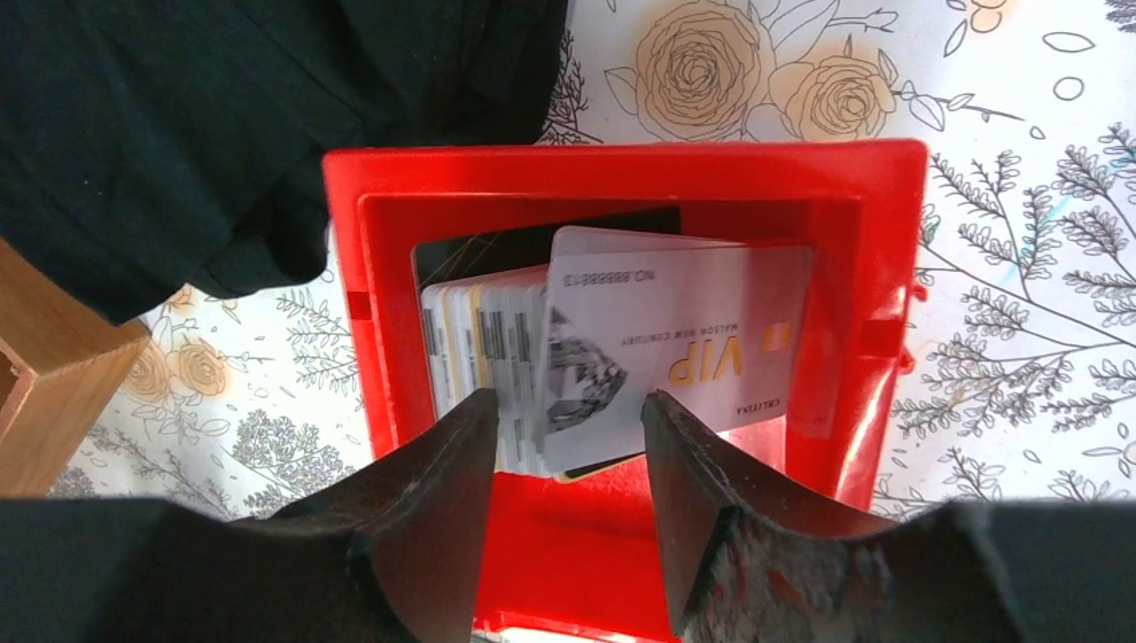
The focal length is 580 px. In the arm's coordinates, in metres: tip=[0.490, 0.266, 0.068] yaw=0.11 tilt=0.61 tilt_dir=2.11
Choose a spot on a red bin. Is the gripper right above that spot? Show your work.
Red bin: pixel (616, 168)
Going straight down, the gripper lands at: (570, 399)
Offset right in the image ~ 0.015 m
Offset up in the image ~ 0.059 m
Image right, in the arm's axes = (cos(yaw), sin(yaw)) = (cos(0.11), sin(0.11)) = (0.994, 0.110)
Image up, in the arm's axes = (-sin(yaw), cos(yaw)) = (-0.110, 0.994)
Move = offset right * image right + offset up * image up = 0.015 * (0.994, 0.110) + 0.059 * (-0.110, 0.994) = (0.008, 0.060) m
Goal = tip + move = (0.490, 0.266) + (0.008, 0.060) = (0.498, 0.326) m
Distance to move = sqrt(0.008**2 + 0.060**2) = 0.061 m
Lined up (within 0.02 m)? 0.061 >= 0.02, so no
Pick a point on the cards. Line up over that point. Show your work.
Cards: pixel (669, 335)
Going straight down, the gripper lands at: (570, 399)
Offset right in the image ~ 0.024 m
Offset up in the image ~ 0.019 m
Image right, in the arm's axes = (cos(yaw), sin(yaw)) = (cos(0.11), sin(0.11)) = (0.994, 0.110)
Image up, in the arm's axes = (-sin(yaw), cos(yaw)) = (-0.110, 0.994)
Move = offset right * image right + offset up * image up = 0.024 * (0.994, 0.110) + 0.019 * (-0.110, 0.994) = (0.022, 0.022) m
Goal = tip + move = (0.490, 0.266) + (0.022, 0.022) = (0.512, 0.288) m
Distance to move = sqrt(0.022**2 + 0.022**2) = 0.031 m
Lined up before the move (within 0.02 m)? 0.031 >= 0.02, so no
